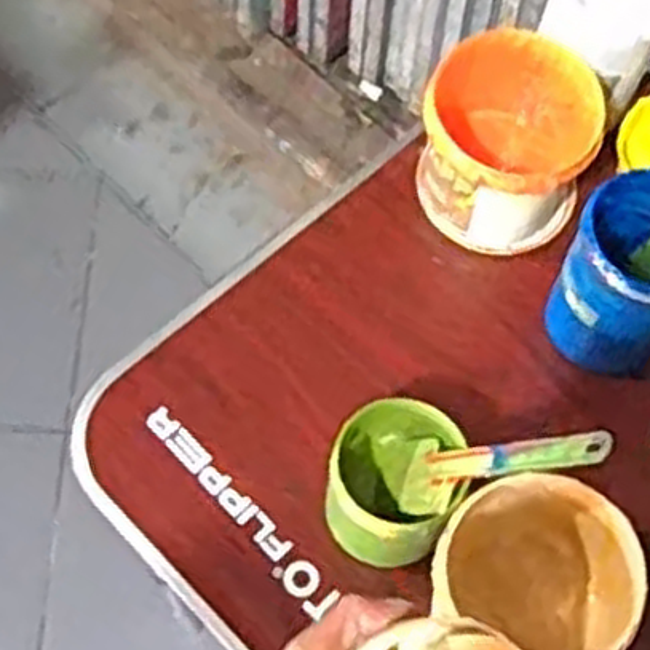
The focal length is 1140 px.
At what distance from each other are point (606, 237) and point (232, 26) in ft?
3.42

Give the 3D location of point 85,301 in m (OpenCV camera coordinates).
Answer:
(-0.346, -0.034, 1.663)

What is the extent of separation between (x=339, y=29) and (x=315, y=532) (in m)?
1.00

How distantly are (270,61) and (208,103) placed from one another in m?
0.12

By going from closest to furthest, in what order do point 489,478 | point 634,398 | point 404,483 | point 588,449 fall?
1. point 588,449
2. point 489,478
3. point 404,483
4. point 634,398

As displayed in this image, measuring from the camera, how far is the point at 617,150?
0.90m

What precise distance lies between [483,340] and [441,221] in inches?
3.95

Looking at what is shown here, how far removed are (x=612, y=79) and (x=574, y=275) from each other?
7.10 inches

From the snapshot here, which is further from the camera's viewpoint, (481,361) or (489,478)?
(481,361)

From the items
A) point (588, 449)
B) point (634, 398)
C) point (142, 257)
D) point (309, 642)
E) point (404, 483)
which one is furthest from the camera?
point (142, 257)

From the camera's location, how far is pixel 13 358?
1617 millimetres

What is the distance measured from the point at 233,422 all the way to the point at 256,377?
0.04 m

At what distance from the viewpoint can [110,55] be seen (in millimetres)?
1810

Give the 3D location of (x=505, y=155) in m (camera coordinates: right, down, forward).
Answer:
(0.145, -0.136, 0.909)

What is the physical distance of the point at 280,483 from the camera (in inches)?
32.75

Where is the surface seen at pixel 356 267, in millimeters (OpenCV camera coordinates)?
(26, -46, 911)

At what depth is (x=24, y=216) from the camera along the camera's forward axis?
170.8 centimetres

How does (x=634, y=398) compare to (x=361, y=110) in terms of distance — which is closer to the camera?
(x=634, y=398)

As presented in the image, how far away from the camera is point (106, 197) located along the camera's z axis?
1726mm

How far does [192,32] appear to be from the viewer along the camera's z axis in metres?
1.75

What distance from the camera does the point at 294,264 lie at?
0.90 m

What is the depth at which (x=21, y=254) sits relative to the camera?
1684mm
